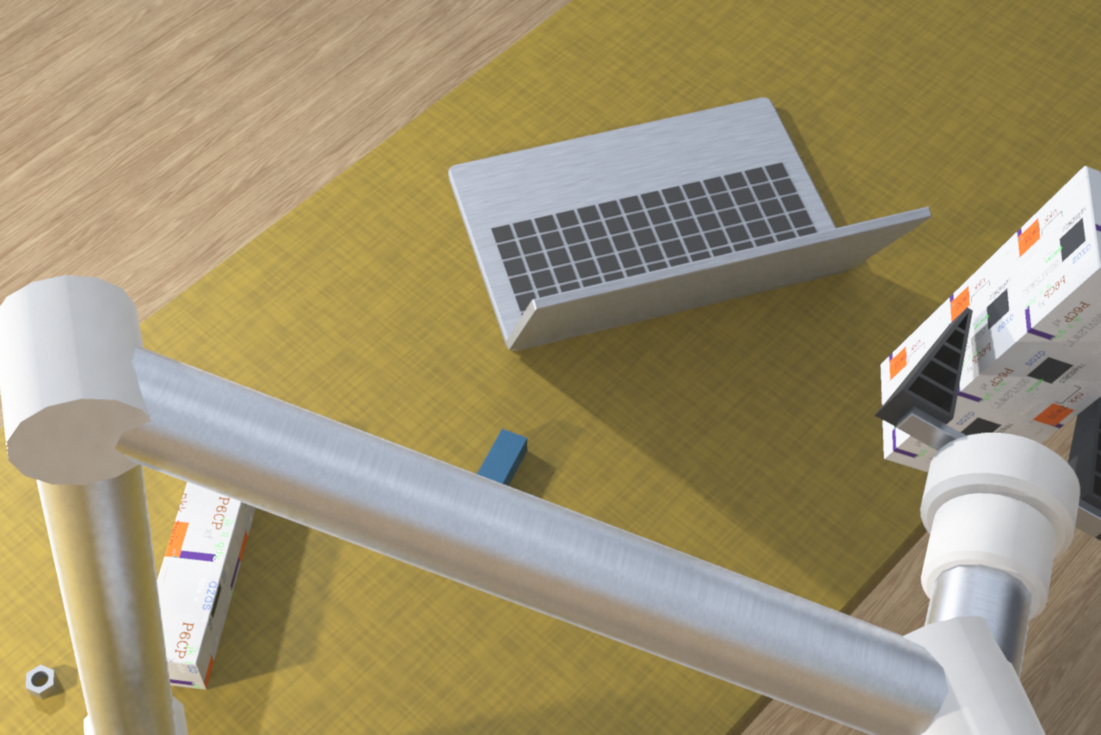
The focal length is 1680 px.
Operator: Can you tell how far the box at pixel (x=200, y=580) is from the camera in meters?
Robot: Approx. 1.20 metres.
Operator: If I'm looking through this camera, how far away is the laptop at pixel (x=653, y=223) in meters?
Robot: Approx. 1.42 metres.
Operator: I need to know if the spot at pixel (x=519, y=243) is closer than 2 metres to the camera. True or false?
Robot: True.
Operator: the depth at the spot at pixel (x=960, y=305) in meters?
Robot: Approx. 0.97 metres.
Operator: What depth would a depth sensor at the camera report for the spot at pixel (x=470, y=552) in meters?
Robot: Approx. 0.74 metres.
